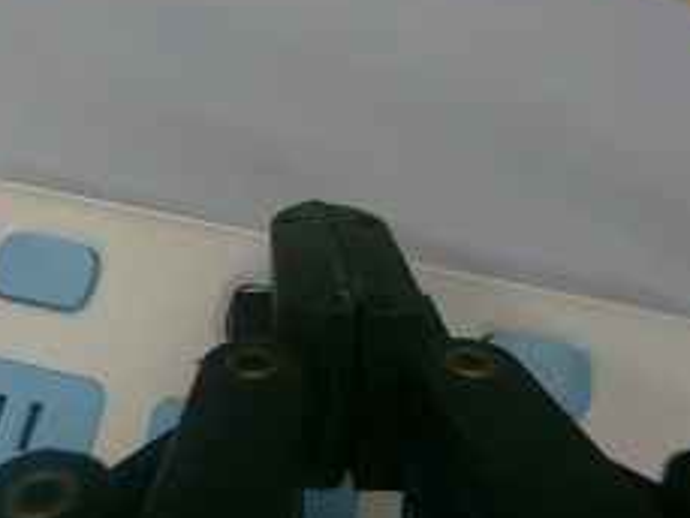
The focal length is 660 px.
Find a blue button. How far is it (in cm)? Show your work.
Location: (43, 272)
Edge pixels: (37, 306), (52, 235)
Apparent span = √((52 − 37)² + (306 − 235)²) = 73 px
True span ≈ 1.2 cm
Distance = focal length × true span / apparent span = 660 × 1.2 / 73 = 10.8 cm
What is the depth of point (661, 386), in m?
0.107
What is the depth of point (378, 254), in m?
0.089
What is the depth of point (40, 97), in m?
0.161
